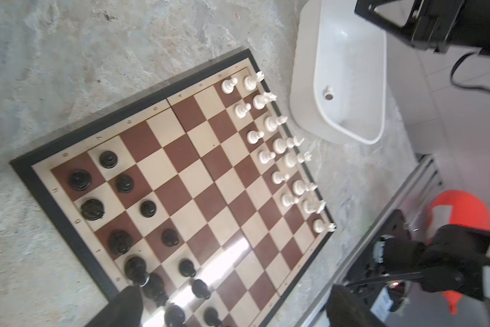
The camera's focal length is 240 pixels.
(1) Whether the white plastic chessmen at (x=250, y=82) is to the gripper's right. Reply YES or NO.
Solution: YES
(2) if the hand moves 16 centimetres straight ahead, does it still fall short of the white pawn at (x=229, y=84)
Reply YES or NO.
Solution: YES
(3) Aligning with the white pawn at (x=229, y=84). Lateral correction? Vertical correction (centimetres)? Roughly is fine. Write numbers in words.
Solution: left by zero centimetres, then up by three centimetres
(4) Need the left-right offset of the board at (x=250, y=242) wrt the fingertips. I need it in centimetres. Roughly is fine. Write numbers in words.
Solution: right by two centimetres
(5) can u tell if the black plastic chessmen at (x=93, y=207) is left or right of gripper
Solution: left
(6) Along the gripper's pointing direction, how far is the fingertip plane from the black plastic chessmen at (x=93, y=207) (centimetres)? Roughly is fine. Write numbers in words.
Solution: eleven centimetres
